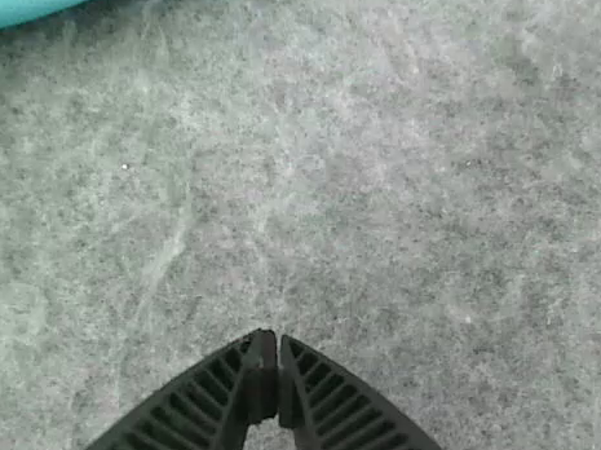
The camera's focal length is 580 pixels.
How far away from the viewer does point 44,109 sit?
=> about 6.1 in
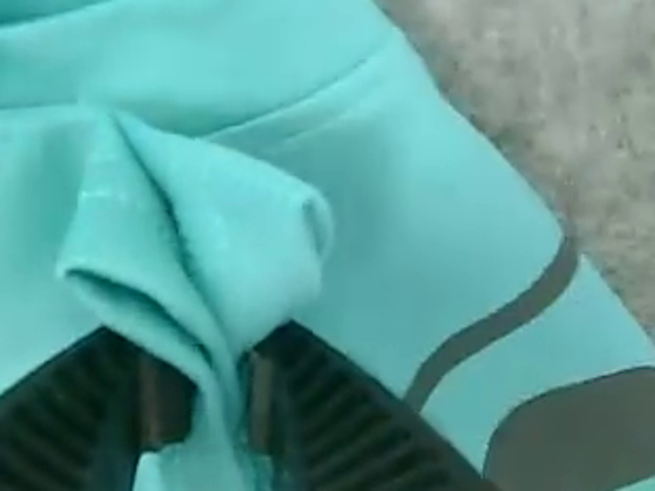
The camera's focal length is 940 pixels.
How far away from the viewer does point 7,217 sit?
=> about 4.6 in
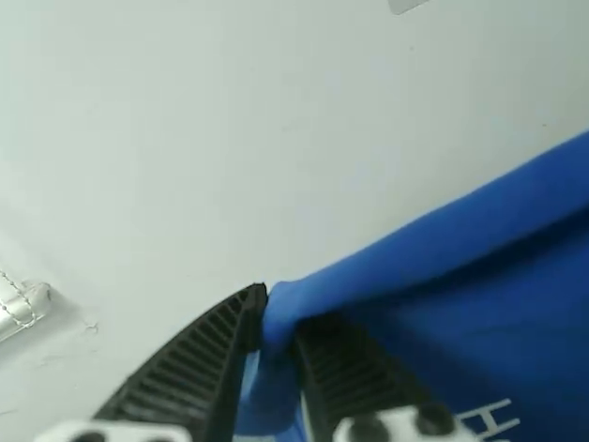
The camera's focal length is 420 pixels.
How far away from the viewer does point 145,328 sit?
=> about 24.2 in
